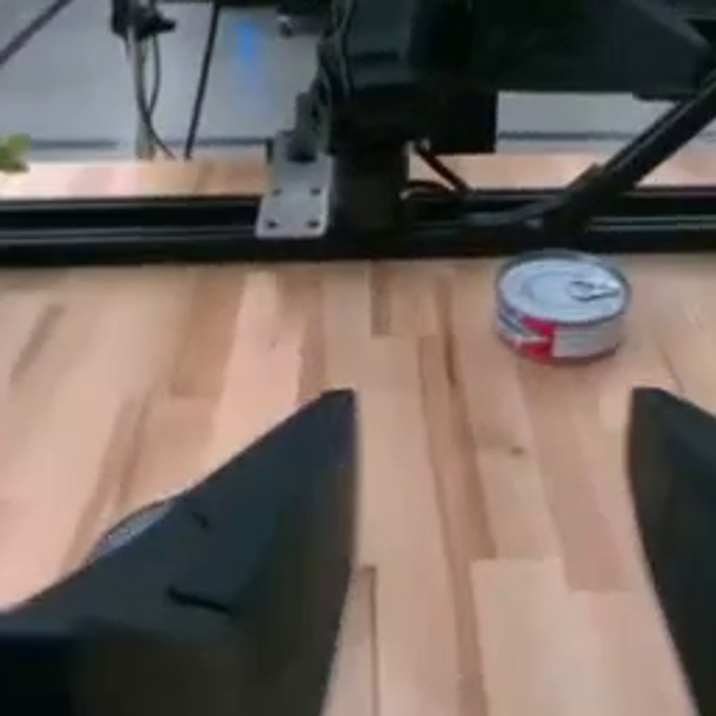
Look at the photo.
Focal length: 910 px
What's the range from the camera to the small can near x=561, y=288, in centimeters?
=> 56.9
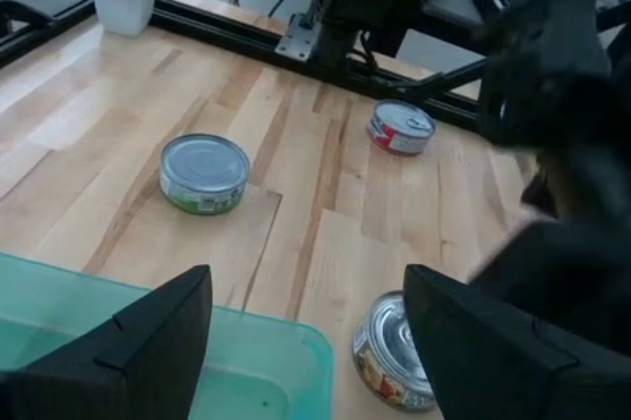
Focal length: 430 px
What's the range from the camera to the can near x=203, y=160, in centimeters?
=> 41.2
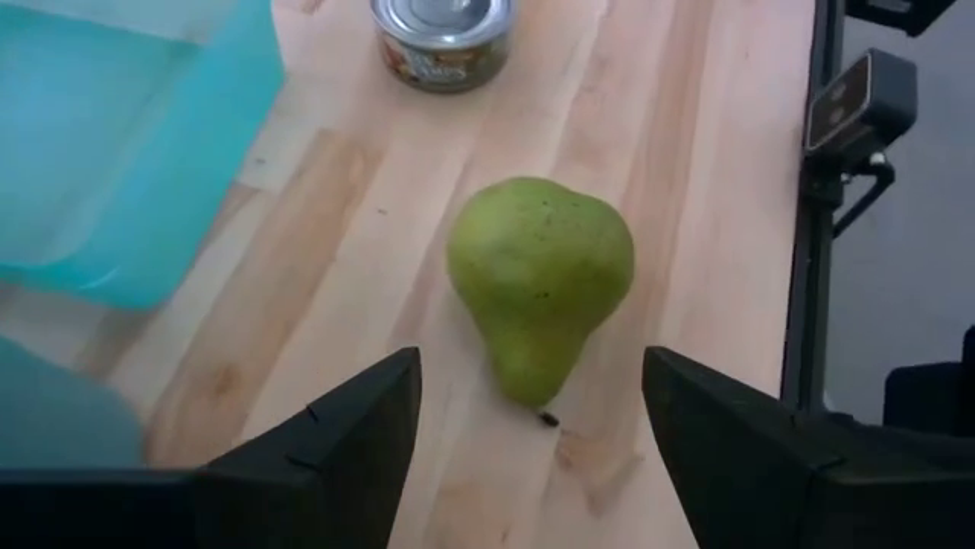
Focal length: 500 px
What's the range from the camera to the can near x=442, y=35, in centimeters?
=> 27.1
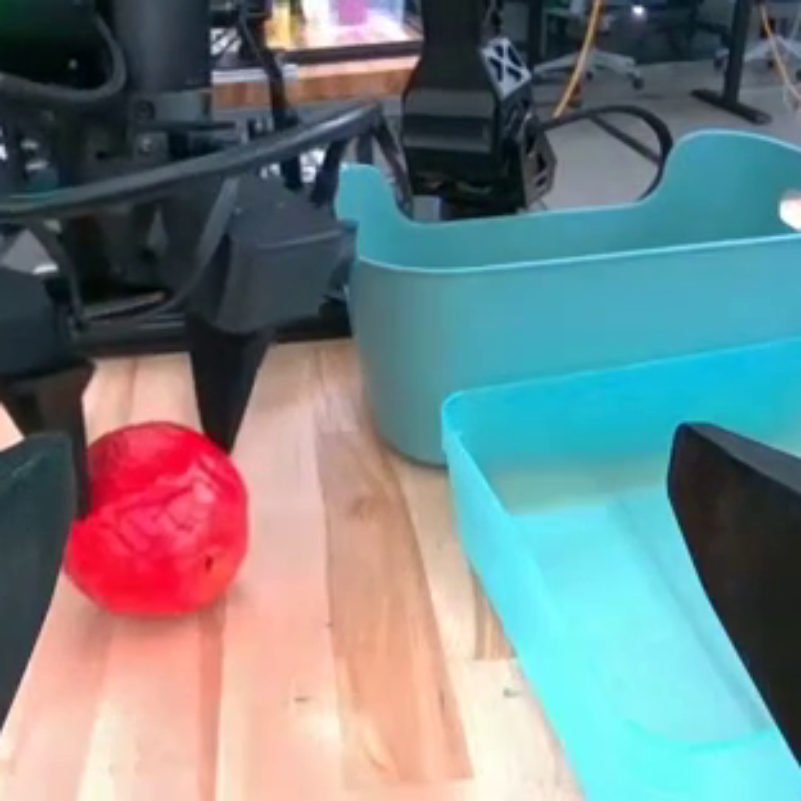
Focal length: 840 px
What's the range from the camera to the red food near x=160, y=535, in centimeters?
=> 32.1
